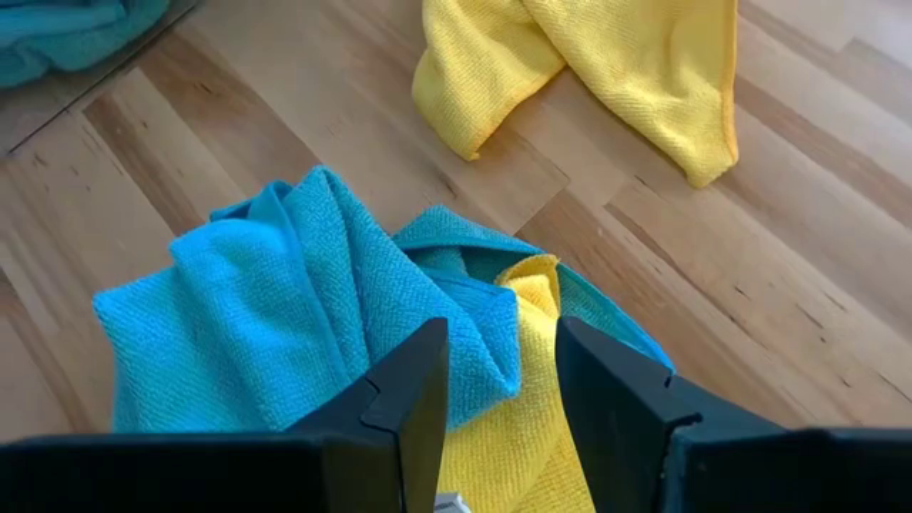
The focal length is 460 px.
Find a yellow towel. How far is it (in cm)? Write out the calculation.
Pixel: (647, 49)
Opposite edges: (413, 93), (731, 93)
Apparent size = 731 - 413 = 318 px
Real size: about 16.4 cm
Depth = focal length * real size / apparent size = 460 * 16.4 / 318 = 23.7 cm
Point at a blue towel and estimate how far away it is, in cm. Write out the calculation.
Pixel: (292, 292)
Opposite edges: (94, 302), (512, 294)
Apparent size = sqrt((512 - 94)^2 + (302 - 294)^2) = 418 px
Real size: about 16.5 cm
Depth = focal length * real size / apparent size = 460 * 16.5 / 418 = 18.2 cm
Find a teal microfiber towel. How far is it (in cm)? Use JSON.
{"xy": [61, 34], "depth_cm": 26.1}
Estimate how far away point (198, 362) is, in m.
0.18
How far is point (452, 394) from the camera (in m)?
0.16
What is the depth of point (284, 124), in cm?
26.7
